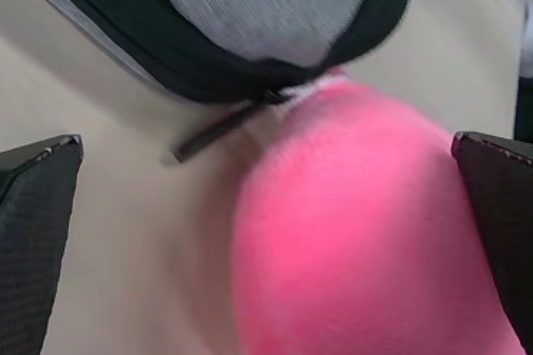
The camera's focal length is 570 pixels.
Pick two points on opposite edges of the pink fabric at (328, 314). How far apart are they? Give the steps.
Actual span ≈ 4.2 cm
Edge pixels: (246, 348), (483, 253)
Span in pixels = sqrt((483 - 246)^2 + (348 - 253)^2) = 255 px
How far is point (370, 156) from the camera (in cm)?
10.1
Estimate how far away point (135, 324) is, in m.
0.11
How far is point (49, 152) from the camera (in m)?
0.09
